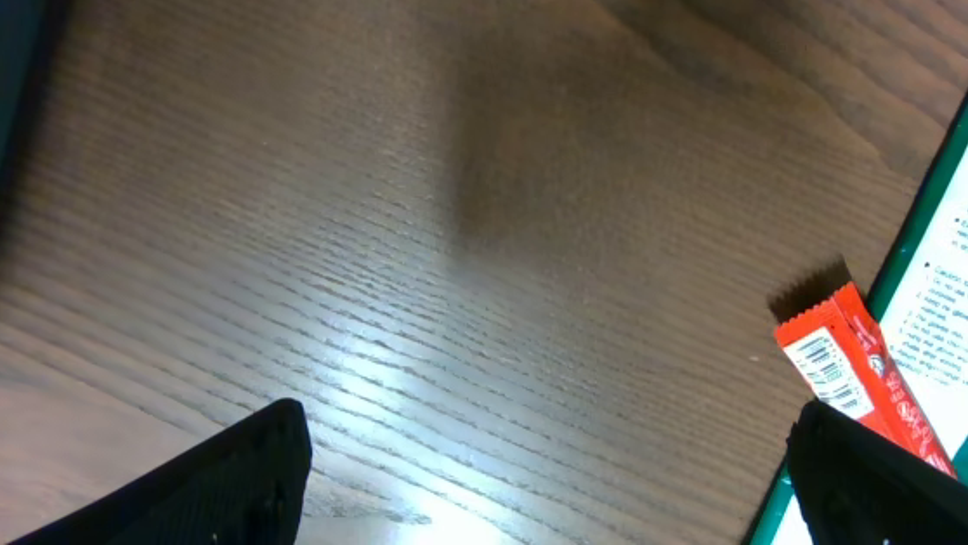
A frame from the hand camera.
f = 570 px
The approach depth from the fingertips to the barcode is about 8.2 cm.
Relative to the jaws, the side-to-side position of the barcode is 9.5 cm right.
